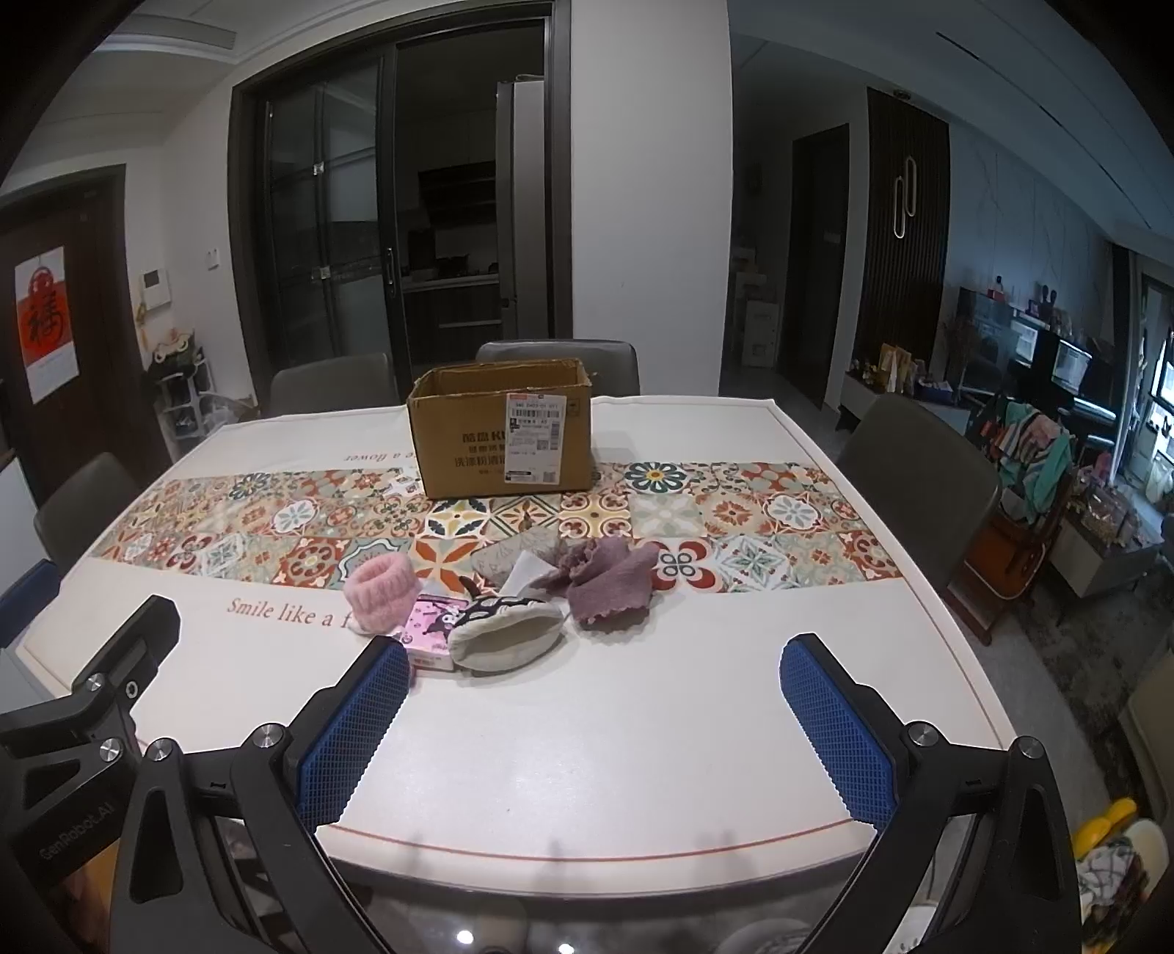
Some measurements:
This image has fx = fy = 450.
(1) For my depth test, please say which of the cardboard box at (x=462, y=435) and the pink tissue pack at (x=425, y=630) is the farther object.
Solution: The cardboard box.
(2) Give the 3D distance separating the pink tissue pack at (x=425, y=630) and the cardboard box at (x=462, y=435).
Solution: Roughly 0.266 m.
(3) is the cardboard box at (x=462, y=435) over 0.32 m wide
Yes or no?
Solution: No.
